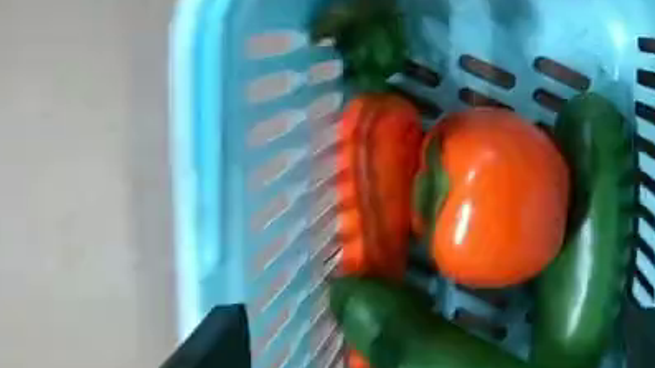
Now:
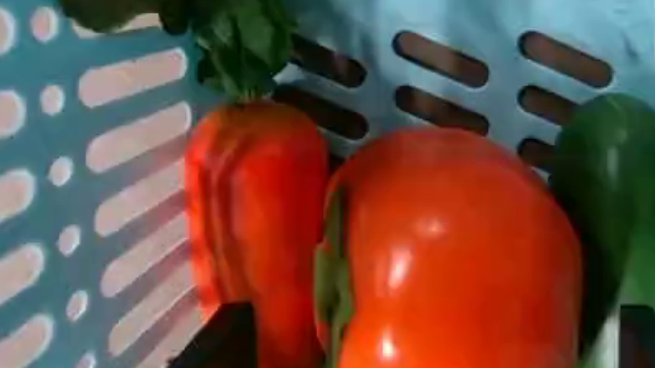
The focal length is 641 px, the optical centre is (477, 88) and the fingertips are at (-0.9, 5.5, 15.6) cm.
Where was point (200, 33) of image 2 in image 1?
[348, 52]
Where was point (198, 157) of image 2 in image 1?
[352, 120]
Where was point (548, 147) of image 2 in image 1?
[550, 126]
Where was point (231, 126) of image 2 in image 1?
[369, 104]
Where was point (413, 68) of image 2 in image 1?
[470, 77]
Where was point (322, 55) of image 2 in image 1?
[414, 68]
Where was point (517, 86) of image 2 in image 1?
[532, 89]
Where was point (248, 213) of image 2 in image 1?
[382, 152]
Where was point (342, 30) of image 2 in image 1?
[428, 53]
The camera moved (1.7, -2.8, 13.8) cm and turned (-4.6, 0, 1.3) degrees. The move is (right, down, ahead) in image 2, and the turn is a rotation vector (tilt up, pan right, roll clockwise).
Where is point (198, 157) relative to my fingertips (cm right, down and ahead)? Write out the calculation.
Same point in image 1: (352, 120)
Lens distortion: small
Corrected for the turn = (352, 120) rotated by (4.6, 0, -1.3) degrees = (352, 71)
Shift in x = 352 - 198 = 154 px
Pixels from centre = 352 - 477 = -125 px
Depth = (focal length · move right - pixels from centre · move ahead) / shift = (641 · 1.7 - (-125) · 13.8) / 154 = (1089.7 - (-1725)) / 154 = 2814.7 / 154 = 18.3 cm
Right of the camera = (x - centre x) · depth / focal length = (198 - 477) · 18.3 / 641 = -8.0 cm
Down from the camera = (y - centre y) · depth / focal length = (157 - 88) · 18.3 / 641 = 2.0 cm
Offset = (right, down, depth) - fingertips = (-8.0, 2.0, 18.3) - (-0.9, 5.5, 15.6) = (-7.1, -3.5, 2.7) cm
Between the fingers? no
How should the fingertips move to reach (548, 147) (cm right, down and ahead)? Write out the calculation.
Same point in image 1: (550, 126)
Lens distortion: small
Corrected for the turn = (550, 126) rotated by (4.6, 0, -1.3) degrees = (550, 73)
Shift in y = 73 - 147 = -74 px
Pixels from centre = 73 - 88 = -15 px
Depth = (focal length · move down - pixels from centre · move ahead) / shift = (641 · (-2.8) - (-15) · 13.8) / (-74) = (-1794.8 - (-207)) / (-74) = -1587.8 / (-74) = 21.5 cm
Right of the camera = (x - centre x) · depth / focal length = (548 - 477) · 21.5 / 641 = 2.4 cm
Down from the camera = (y - centre y) · depth / focal length = (147 - 88) · 21.5 / 641 = 2.0 cm
Offset = (right, down, depth) - fingertips = (2.4, 2.0, 21.5) - (-0.9, 5.5, 15.6) = (3.3, -3.5, 5.9) cm
Between the fingers? no
